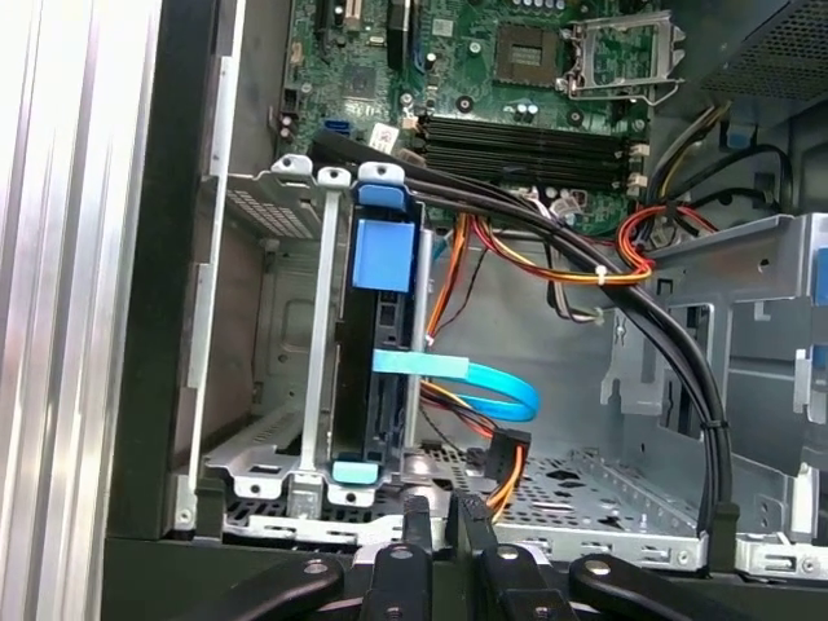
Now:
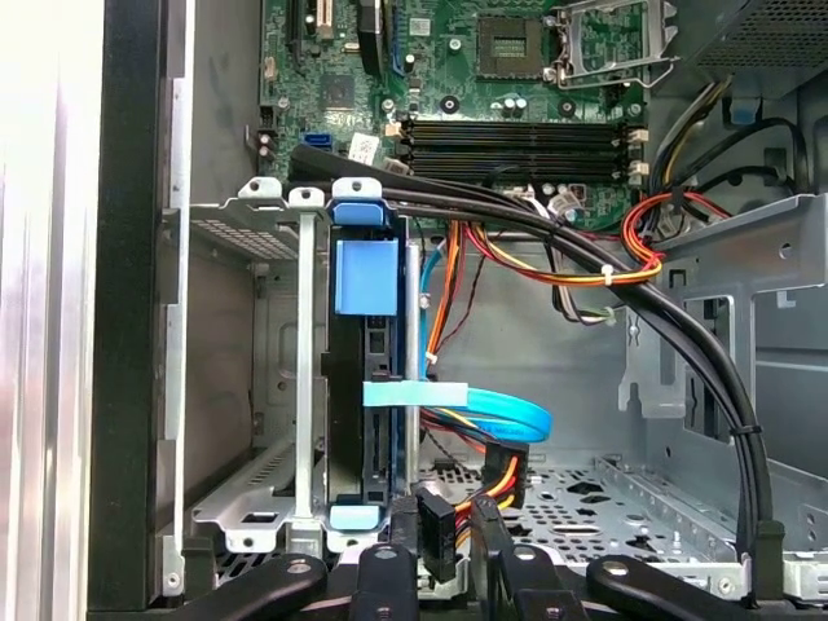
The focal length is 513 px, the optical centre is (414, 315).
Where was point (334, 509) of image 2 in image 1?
[336, 464]
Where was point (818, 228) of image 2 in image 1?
[793, 246]
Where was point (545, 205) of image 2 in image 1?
[547, 206]
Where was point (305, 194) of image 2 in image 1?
[333, 174]
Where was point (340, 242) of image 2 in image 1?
[362, 221]
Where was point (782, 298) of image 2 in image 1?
[758, 309]
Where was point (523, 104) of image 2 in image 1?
[534, 110]
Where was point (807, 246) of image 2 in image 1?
[784, 263]
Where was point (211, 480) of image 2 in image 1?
[218, 435]
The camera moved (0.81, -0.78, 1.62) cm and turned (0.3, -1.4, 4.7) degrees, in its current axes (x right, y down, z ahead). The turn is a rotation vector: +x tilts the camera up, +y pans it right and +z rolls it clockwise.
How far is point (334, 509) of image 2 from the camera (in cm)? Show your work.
Match in image 1: (336, 464)
Lens distortion: small
Without the rotation = (336, 464) rotated by (-0.3, 1.4, -4.7) degrees = (361, 472)
Shift in y = 472 - 509 = -37 px
Pixels from centre = 472 - 315 = 157 px
Depth = (focal length · move down - pixels from centre · move ahead) / shift = (513 · (-0.78) - 157 · 1.62) / (-37) = (-400.14 - 254.34) / (-37) = -654.48 / (-37) = 17.7 cm
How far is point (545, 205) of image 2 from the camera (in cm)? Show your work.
Match in image 1: (547, 206)
Lens distortion: small
Without the rotation = (547, 206) rotated by (-0.3, 1.4, -4.7) degrees = (551, 197)
Shift in y = 197 - 205 = -8 px, too small to triangulate
Estimated depth ≈ 31.3 cm
